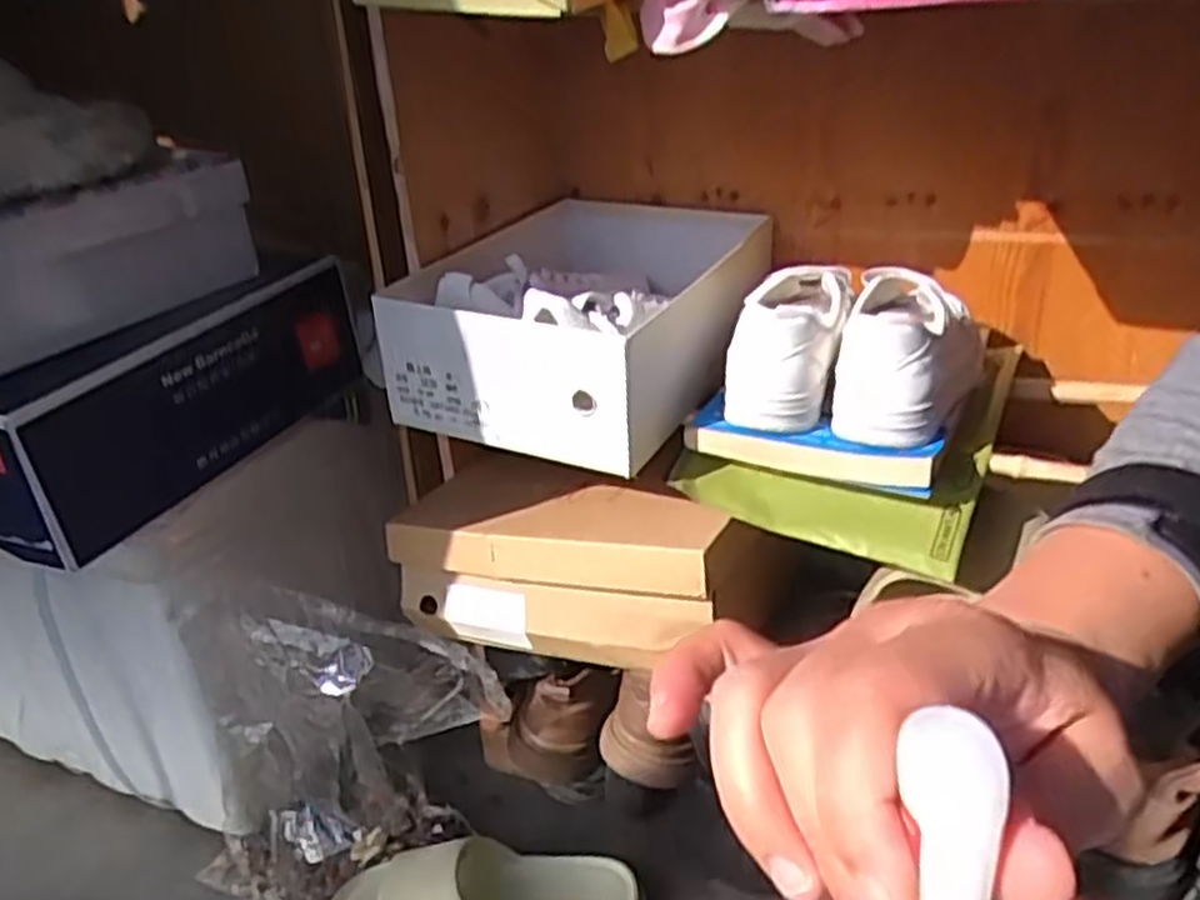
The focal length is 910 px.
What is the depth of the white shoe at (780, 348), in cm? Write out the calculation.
Edge pixels: (806, 265), (761, 430)
Real span across the line of sight: about 12.0 cm
Span in pixels = sqrt((806 - 761)^2 + (430 - 265)^2) = 171 px
Distance from the camera = focal length * real span / span in pixels = 910 * 12.0 / 171 = 63.9 cm
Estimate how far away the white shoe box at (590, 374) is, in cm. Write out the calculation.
Edge pixels: (374, 294), (750, 292)
Real span across the line of sight: about 30.3 cm
Span in pixels = sqrt((750 - 374)^2 + (294 - 292)^2) = 376 px
Distance from the camera = focal length * real span / span in pixels = 910 * 30.3 / 376 = 73.3 cm
